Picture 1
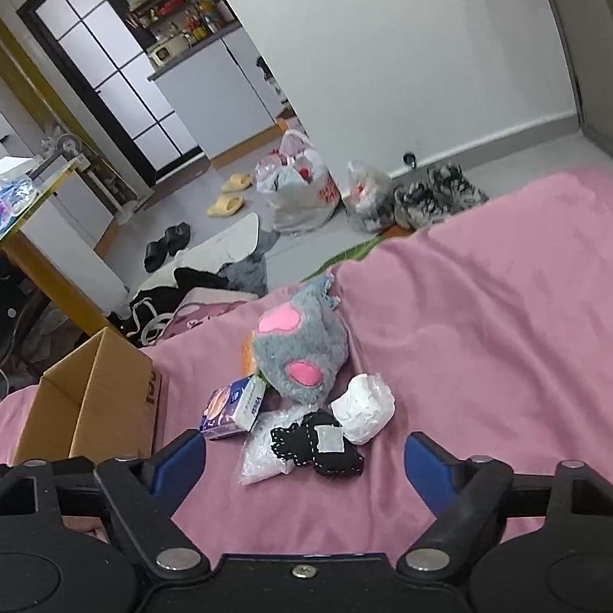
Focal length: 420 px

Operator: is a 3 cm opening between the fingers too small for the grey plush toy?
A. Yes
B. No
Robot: A. Yes
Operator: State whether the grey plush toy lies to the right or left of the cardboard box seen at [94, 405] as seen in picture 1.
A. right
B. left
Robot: A. right
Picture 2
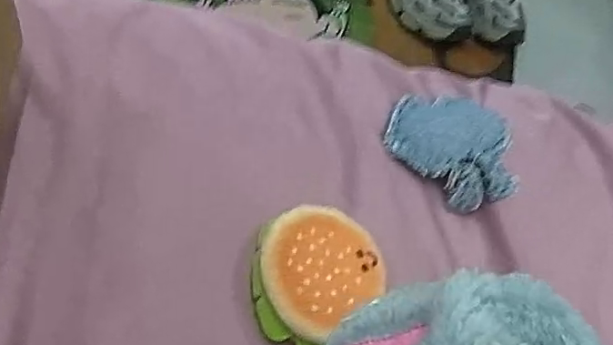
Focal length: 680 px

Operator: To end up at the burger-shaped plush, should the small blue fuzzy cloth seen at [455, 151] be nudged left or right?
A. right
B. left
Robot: B. left
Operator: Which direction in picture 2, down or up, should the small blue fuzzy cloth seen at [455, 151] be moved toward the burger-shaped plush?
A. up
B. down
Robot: B. down
